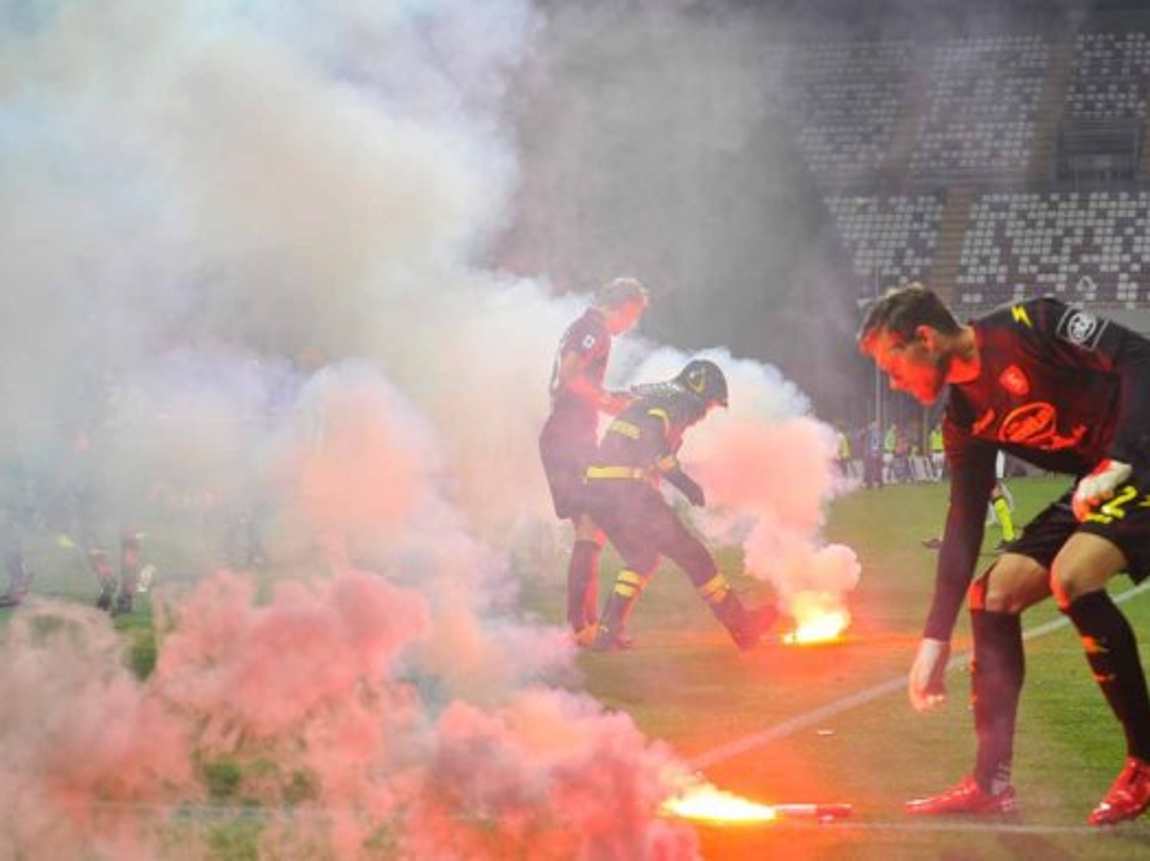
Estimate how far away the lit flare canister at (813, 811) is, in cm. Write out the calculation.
Endpoints: (774, 812), (853, 812)
Physical size ≈ 26.9 cm
Size in the image = 853 − 774 = 79 px
Focal length ≈ 1890 px
Depth = focal length × physical size / size in the image = 1890 × 26.9 / 79 = 643.6 cm
